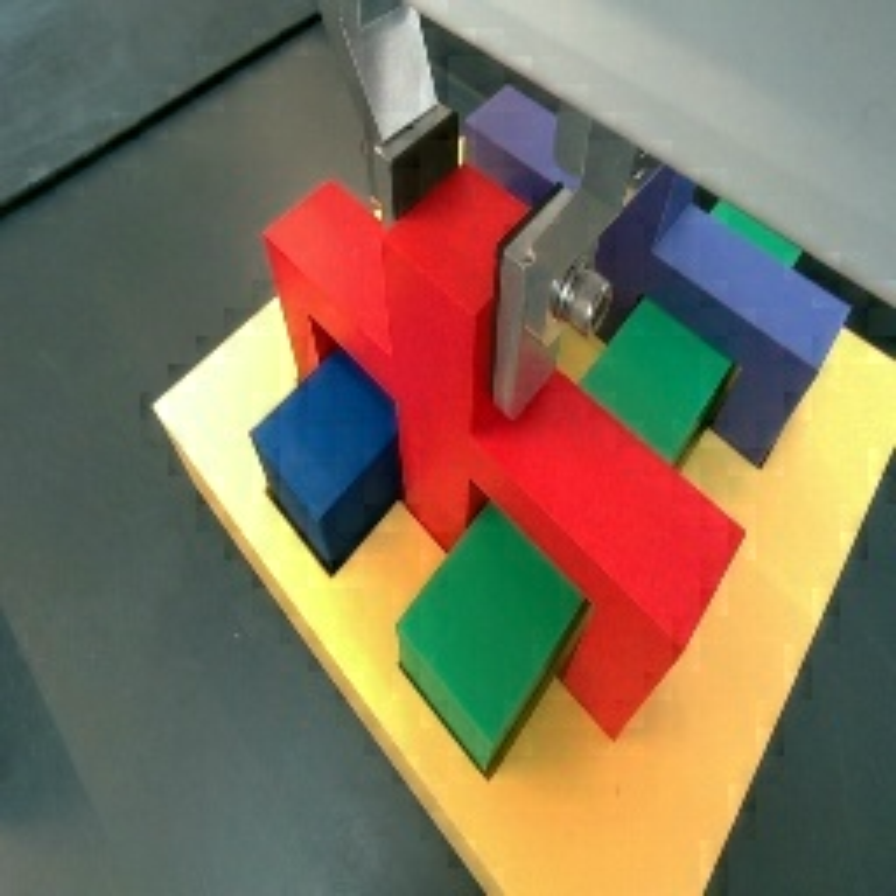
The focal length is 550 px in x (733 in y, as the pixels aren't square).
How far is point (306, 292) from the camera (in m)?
0.18
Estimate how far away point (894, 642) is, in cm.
23.6
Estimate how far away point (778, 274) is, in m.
0.20
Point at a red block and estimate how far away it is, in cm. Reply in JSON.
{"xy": [439, 334], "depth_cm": 13.2}
